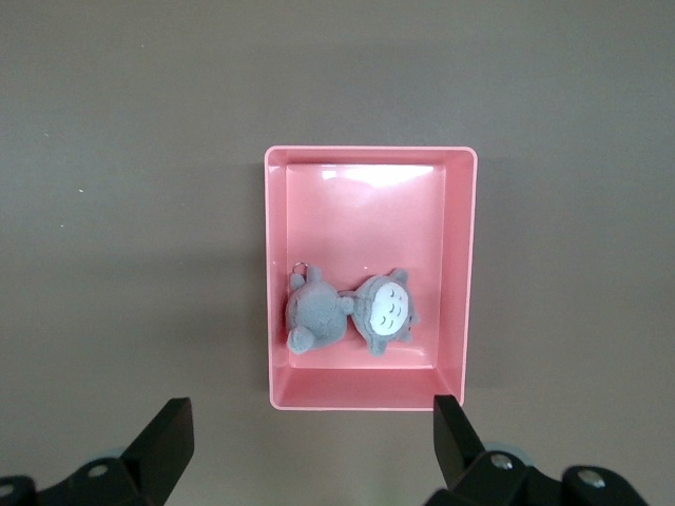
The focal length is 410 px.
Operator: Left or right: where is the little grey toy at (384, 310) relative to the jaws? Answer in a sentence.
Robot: To line up with the little grey toy at (384, 310), the gripper must shift right.
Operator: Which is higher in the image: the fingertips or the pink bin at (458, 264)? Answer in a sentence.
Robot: The pink bin at (458, 264) is higher in the image.
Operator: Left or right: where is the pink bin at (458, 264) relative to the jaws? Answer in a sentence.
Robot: To line up with the pink bin at (458, 264), the gripper must shift right.
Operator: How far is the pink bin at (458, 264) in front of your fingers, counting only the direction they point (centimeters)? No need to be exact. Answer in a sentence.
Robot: Looking down the gripper's axis, the fingertips are behind the pink bin at (458, 264) by 35 cm.
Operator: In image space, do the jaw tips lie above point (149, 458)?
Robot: Yes.
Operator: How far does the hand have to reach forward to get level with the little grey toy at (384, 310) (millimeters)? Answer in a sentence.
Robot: Looking down the gripper's axis, the fingertips are behind the little grey toy at (384, 310) by 347 mm.
